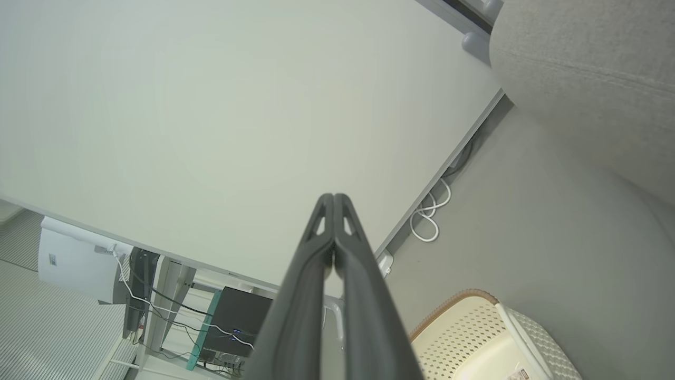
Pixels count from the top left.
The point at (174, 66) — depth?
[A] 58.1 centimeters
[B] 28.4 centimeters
[A] 58.1 centimeters
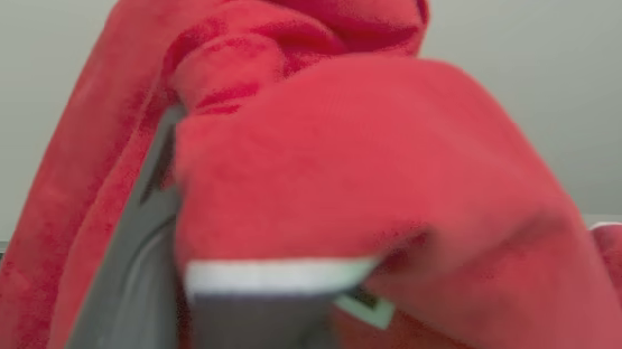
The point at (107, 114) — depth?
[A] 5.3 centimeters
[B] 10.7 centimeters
[B] 10.7 centimeters
